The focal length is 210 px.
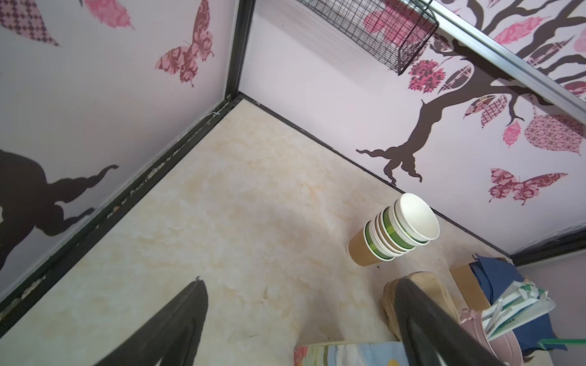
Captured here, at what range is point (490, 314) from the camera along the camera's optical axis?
1.419ft

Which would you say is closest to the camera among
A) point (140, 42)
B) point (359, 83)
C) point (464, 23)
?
point (140, 42)

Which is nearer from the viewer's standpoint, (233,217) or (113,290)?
(113,290)

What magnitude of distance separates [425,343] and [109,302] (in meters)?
0.422

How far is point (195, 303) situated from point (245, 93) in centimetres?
71.3

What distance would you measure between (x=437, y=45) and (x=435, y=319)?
61.1 centimetres

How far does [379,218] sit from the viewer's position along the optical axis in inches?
16.90

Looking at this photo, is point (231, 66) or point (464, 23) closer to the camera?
point (464, 23)

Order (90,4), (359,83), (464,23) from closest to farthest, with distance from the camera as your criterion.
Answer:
(90,4), (464,23), (359,83)

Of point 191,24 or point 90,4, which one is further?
point 191,24

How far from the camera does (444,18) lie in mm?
415

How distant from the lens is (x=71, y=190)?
355 mm

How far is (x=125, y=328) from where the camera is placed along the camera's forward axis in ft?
1.064

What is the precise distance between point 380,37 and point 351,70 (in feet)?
0.324

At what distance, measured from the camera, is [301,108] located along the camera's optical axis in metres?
0.689

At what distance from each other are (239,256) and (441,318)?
40.3cm

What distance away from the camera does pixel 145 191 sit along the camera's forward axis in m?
0.434

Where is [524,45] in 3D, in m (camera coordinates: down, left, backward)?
(-0.276, -0.500, -0.428)

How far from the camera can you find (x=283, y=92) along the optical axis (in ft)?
2.195

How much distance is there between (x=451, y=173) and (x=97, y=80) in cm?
89.7

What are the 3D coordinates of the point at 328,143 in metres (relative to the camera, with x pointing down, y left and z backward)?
(-0.131, -0.128, -0.745)

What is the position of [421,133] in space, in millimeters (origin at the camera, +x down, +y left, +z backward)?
(-142, -393, -633)

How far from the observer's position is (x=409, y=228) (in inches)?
14.53
